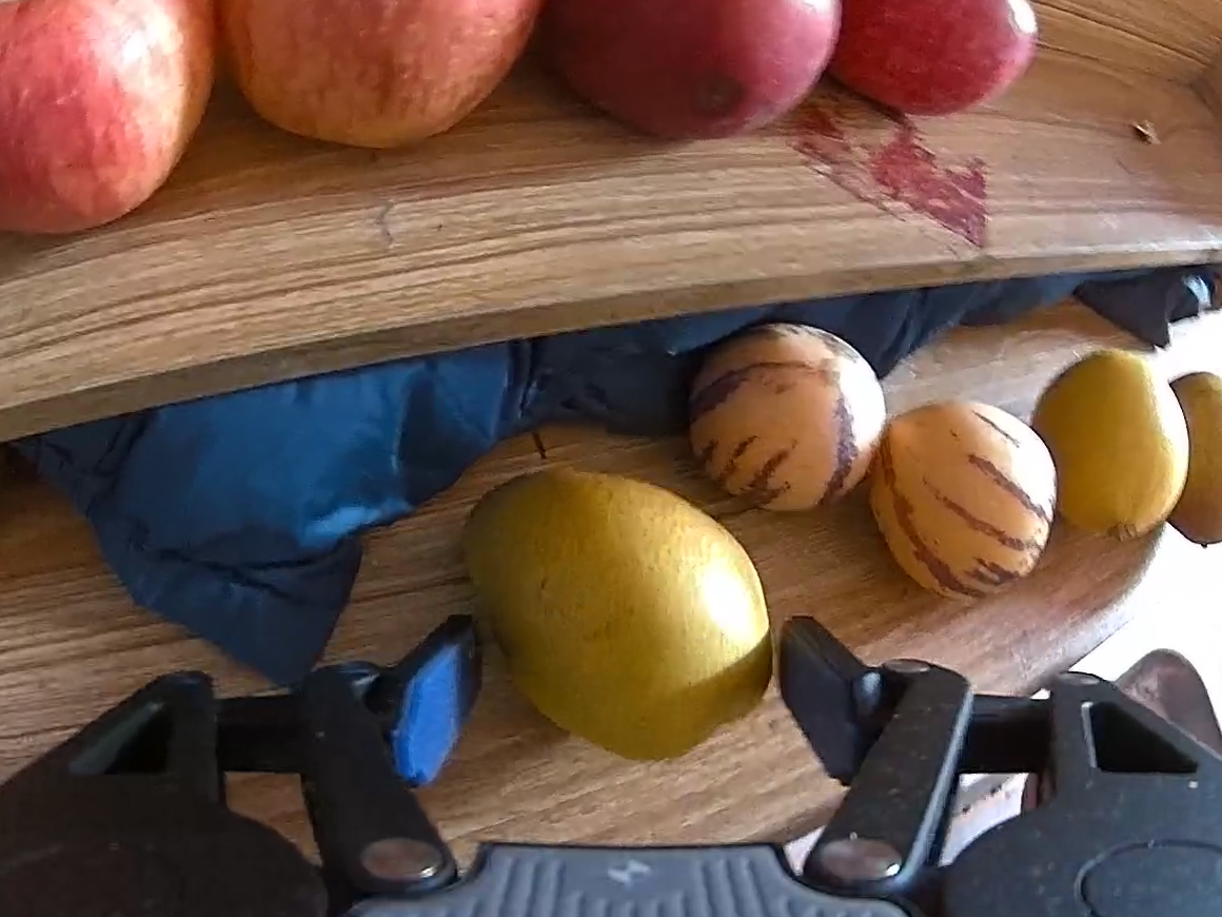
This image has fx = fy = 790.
Please tell me the depth of the yellow-green pear as seen from the camera. (Unit: cm) Leave out the unit.
Answer:
12.4
Edge to edge, how wide is the yellow-green pear? (Unit: cm) Leave out the unit.
Answer:
4.6
What's the distance from my viewpoint to the dark blue cloth? (Unit: cm) Leave out the unit.
Answer:
14.1
What distance separates the dark blue cloth at pixel (x=288, y=483) from the yellow-green pear at pixel (x=625, y=609)? (Unit: cm) Leave out the unit.
Answer:
7.0
